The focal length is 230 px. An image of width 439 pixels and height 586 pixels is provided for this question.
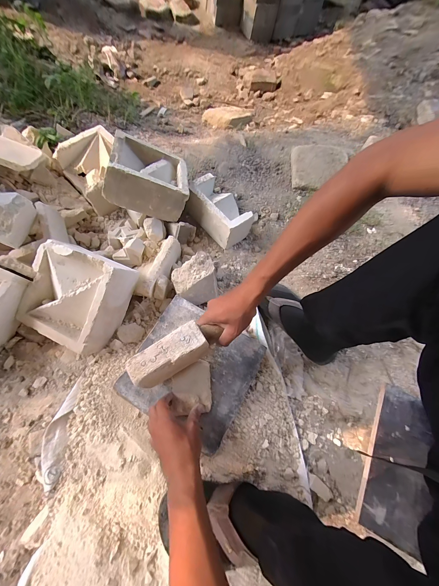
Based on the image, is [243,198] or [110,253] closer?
[110,253]

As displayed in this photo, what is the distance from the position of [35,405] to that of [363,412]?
744 mm

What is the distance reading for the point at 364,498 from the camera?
1.295 ft

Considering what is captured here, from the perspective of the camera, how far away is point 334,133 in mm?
1059

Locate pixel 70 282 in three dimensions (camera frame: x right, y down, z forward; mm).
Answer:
(-329, -23, 513)

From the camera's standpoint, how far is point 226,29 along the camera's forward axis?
1630 millimetres

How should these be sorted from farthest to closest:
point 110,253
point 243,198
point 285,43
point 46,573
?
point 285,43 > point 243,198 > point 110,253 > point 46,573

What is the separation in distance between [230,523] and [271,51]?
2658mm

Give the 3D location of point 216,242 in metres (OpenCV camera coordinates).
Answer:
(-0.009, -0.156, 0.727)

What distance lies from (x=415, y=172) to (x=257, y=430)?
496 mm

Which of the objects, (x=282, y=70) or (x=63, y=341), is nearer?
(x=63, y=341)

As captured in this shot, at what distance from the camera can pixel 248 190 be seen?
813 mm

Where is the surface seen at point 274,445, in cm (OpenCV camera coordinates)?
(11.7, 32.4, 49.4)

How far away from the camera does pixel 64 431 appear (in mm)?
466

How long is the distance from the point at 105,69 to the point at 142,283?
61.70 inches

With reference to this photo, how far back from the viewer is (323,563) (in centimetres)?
24.2

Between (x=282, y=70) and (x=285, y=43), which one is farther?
(x=285, y=43)

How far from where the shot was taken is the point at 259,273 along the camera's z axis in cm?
37.9

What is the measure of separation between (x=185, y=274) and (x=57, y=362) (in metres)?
0.353

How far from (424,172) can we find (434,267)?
0.096 metres

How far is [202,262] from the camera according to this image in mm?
585

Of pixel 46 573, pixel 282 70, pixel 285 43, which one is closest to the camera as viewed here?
pixel 46 573

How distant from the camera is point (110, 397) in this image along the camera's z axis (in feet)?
1.598
